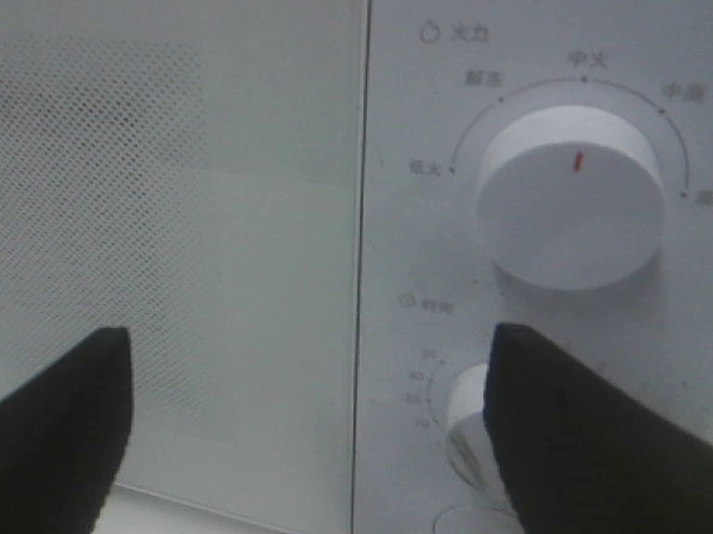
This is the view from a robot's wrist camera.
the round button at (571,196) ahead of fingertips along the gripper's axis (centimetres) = 1.6
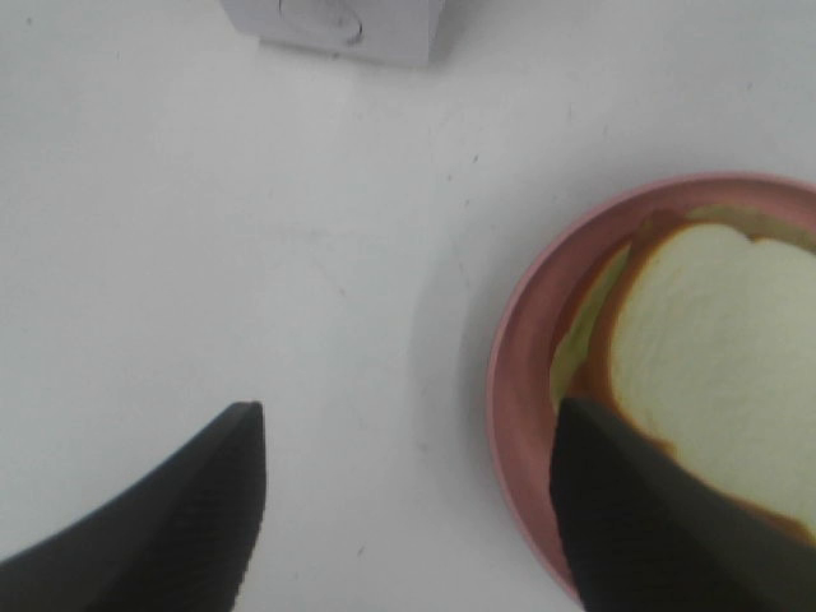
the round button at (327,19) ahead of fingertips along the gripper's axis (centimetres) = 19.3
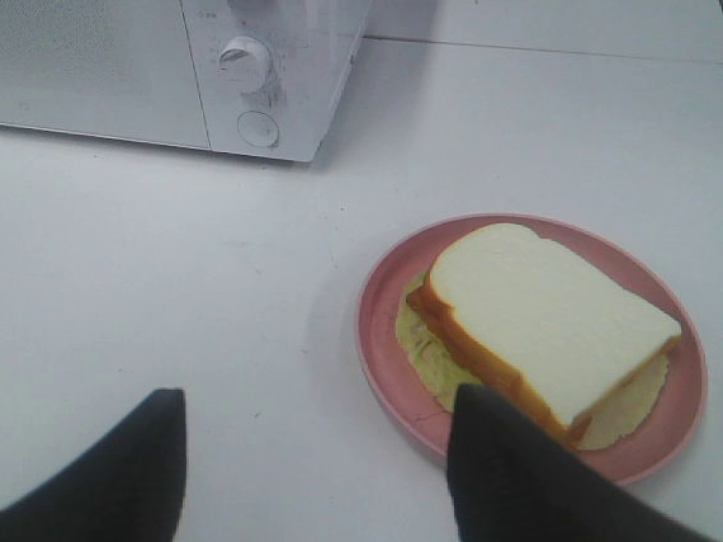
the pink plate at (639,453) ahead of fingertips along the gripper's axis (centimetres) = 19.0
